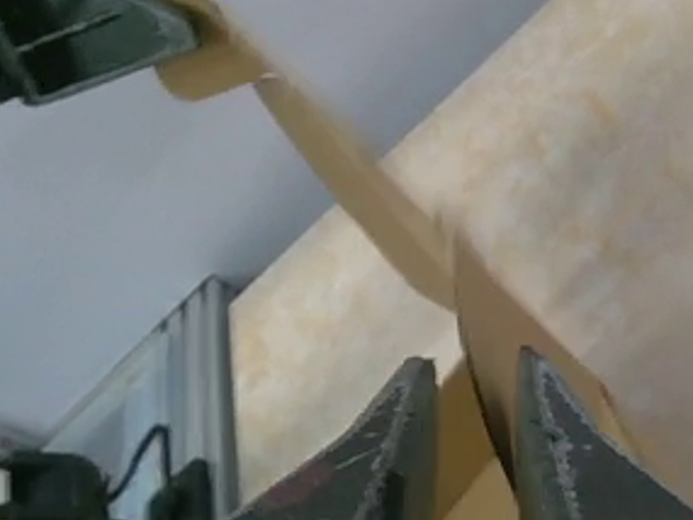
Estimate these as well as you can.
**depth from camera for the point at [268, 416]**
about 74.7 cm

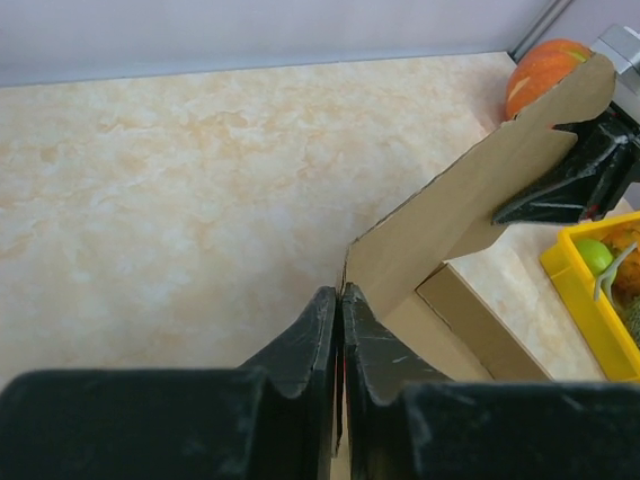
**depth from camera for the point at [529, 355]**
about 44.7 cm

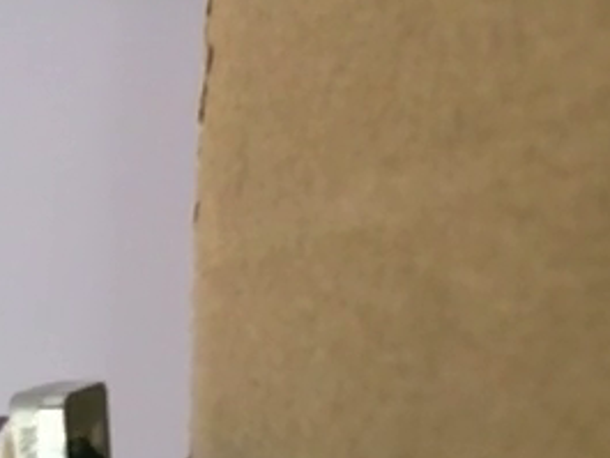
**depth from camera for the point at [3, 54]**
about 78.5 cm

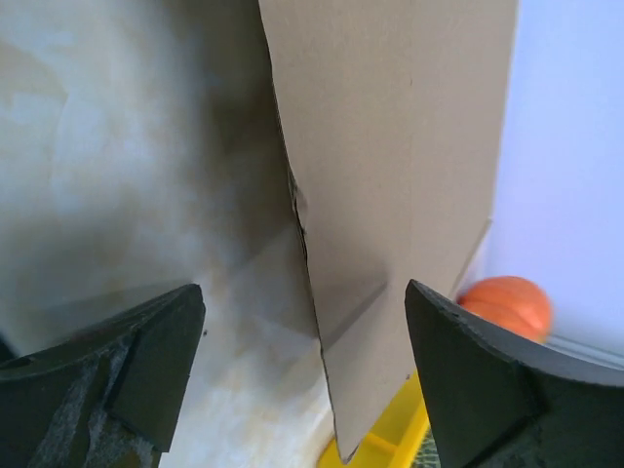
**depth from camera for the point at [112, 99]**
about 10.8 cm

